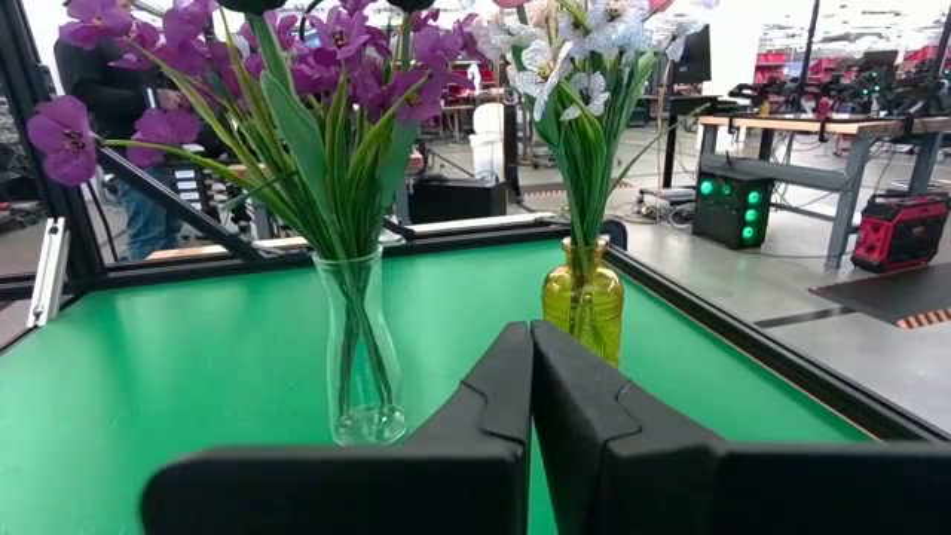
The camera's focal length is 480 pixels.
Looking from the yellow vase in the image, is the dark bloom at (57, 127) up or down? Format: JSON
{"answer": "up"}

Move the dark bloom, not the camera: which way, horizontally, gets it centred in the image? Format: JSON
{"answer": "right"}

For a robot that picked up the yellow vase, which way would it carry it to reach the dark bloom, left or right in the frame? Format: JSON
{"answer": "left"}

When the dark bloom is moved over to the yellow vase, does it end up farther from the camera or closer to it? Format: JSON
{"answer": "farther"}

